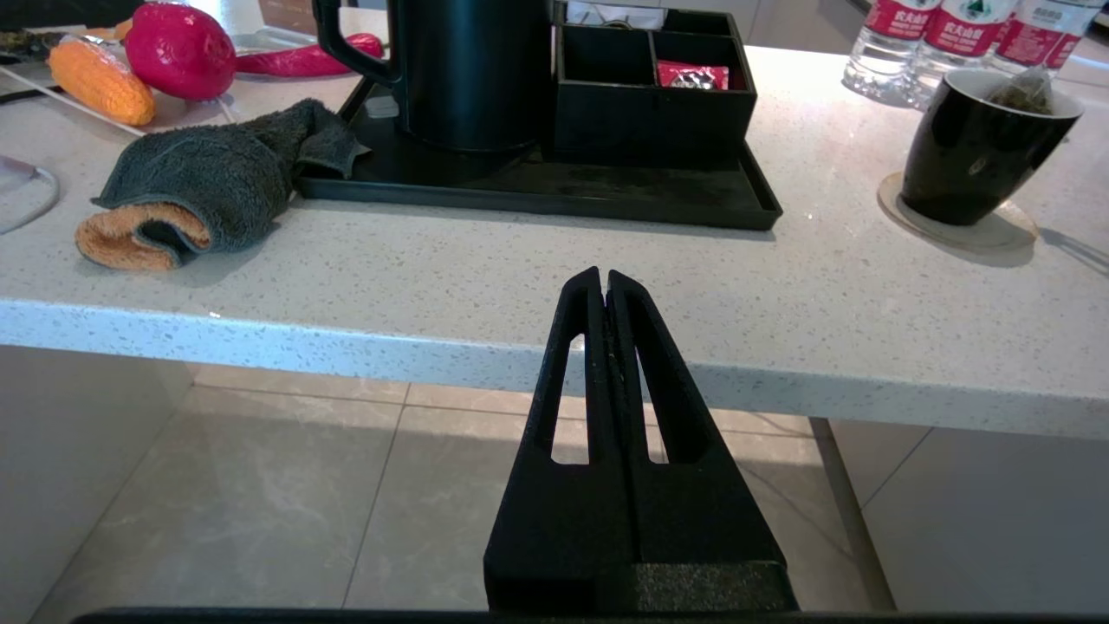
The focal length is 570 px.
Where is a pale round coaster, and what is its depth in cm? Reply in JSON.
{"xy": [1007, 230], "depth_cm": 45.0}
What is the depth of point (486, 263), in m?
0.368
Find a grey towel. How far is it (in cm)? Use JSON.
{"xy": [213, 170], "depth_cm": 32.1}
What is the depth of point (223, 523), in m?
1.143
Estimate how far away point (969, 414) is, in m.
0.331
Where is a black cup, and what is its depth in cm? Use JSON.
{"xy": [983, 144], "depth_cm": 39.9}
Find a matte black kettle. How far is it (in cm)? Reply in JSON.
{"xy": [463, 72], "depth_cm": 42.5}
